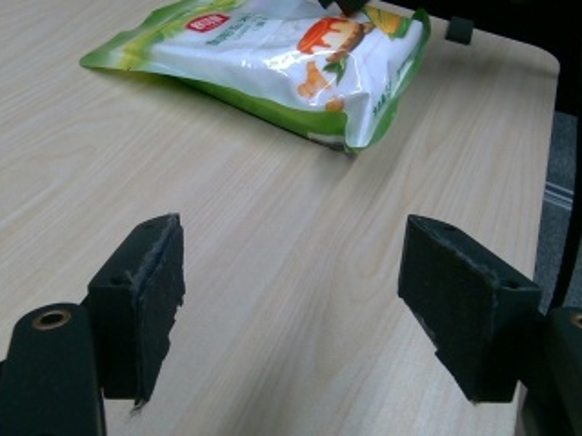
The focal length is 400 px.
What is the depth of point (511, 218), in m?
0.21
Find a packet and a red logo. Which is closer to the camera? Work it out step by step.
Packet: pixel (313, 68), depth ≈ 22.0 cm
Red logo: pixel (202, 22), depth ≈ 26.9 cm
Comparison: 22.0 < 26.9
Answer: packet
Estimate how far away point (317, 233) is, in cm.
19.5
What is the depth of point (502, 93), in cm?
28.7
